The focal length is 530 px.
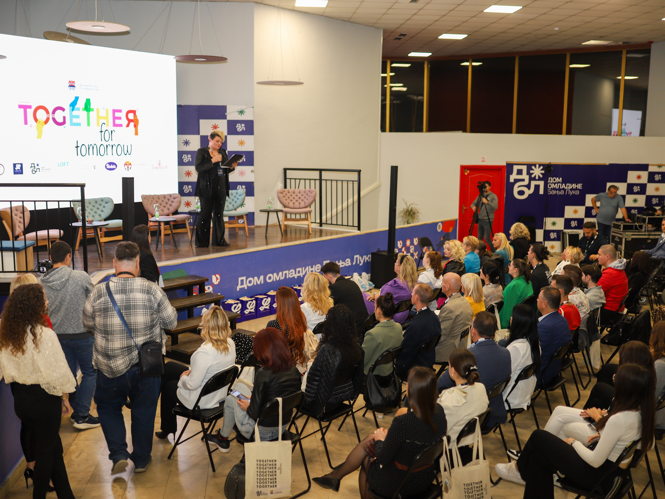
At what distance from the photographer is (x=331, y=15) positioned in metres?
10.4

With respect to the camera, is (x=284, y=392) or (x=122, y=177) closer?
(x=284, y=392)

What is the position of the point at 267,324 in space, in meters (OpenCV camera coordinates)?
(-0.52, 0.60, 4.23)

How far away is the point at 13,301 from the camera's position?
2836mm

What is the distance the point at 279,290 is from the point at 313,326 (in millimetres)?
859

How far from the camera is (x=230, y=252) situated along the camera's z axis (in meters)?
6.99

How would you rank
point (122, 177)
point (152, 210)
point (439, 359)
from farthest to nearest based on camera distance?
point (152, 210) > point (122, 177) > point (439, 359)

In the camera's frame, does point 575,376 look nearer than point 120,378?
No

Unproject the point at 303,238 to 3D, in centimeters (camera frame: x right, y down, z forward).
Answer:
(-47, -17, 843)

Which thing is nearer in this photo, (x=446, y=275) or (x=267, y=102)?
(x=446, y=275)

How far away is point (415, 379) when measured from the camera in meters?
2.62

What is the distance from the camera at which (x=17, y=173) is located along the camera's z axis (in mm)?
6865

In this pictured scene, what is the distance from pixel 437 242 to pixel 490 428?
7.77 m

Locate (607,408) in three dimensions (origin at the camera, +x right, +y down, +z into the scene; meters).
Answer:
(1.94, 1.12, 3.71)

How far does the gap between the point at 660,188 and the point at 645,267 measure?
7.88m

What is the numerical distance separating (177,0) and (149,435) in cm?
798

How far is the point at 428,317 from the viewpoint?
13.5ft

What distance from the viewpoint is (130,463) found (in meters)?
3.66

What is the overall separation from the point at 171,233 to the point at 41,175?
1.82 meters

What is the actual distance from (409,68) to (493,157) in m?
3.74

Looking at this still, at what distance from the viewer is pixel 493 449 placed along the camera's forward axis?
394 cm

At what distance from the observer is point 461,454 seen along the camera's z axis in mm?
3157

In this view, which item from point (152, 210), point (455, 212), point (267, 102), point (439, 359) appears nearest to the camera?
point (439, 359)
